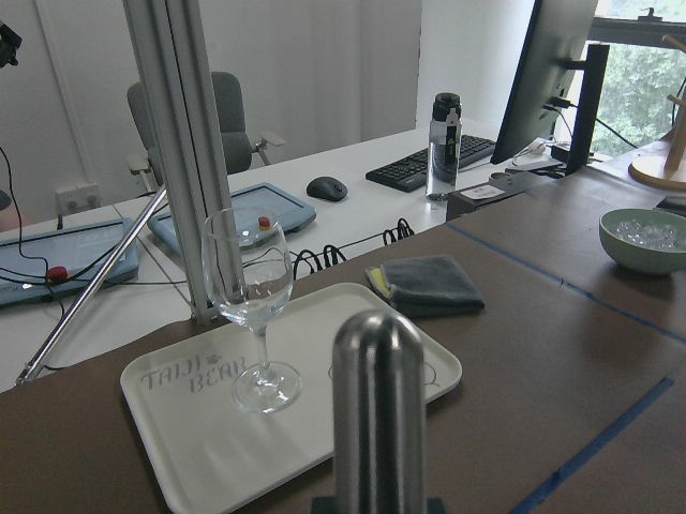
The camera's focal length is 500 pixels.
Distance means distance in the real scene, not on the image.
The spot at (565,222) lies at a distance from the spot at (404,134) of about 33.8 in.
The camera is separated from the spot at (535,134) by 42.4 in.
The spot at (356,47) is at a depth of 95.2 in.
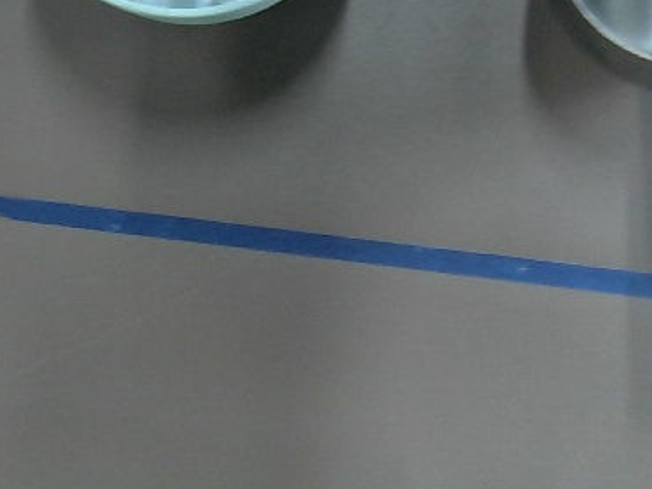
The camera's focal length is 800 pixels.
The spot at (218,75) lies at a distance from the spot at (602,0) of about 6.1 in.
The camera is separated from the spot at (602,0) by 12.1 in.
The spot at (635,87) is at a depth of 13.4 in.
